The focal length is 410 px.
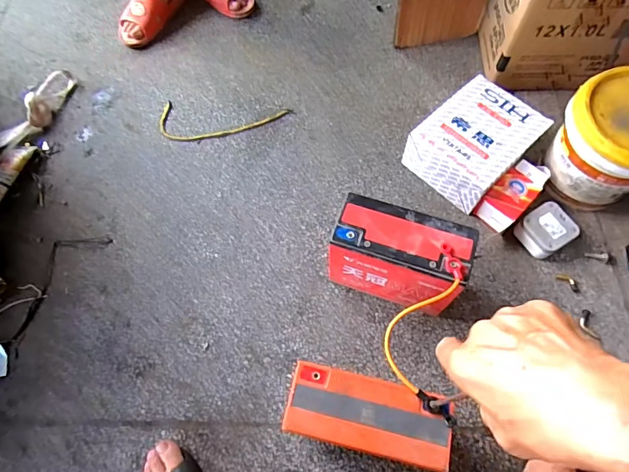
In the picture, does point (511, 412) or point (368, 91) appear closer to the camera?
point (511, 412)

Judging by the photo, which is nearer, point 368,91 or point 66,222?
point 66,222

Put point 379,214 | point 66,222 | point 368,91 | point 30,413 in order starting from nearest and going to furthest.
point 379,214, point 30,413, point 66,222, point 368,91

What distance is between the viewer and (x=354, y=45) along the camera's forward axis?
881 mm

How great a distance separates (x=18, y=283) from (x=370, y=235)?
23.28 inches

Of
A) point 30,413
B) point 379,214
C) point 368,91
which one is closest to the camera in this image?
point 379,214

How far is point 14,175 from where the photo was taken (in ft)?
2.523

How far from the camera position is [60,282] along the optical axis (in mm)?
692

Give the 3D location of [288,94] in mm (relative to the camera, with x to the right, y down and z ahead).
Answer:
(-54, -291, 839)

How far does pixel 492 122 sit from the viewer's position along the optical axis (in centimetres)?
68.5

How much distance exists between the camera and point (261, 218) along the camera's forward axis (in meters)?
0.729

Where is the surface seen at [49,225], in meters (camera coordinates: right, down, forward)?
(-0.475, -0.020, 0.729)

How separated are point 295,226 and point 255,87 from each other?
330 millimetres

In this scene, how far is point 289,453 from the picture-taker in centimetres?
58.0

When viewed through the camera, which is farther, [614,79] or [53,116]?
[53,116]

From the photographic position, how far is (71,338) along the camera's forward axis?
2.125 ft

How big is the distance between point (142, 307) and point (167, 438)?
0.204 metres

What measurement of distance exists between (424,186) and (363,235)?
0.904ft

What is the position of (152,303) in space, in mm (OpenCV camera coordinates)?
(-265, 111, 667)

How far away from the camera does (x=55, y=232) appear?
2.377ft

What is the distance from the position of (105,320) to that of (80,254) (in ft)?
0.439

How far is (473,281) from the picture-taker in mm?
670

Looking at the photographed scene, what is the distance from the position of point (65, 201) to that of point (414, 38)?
0.763 metres
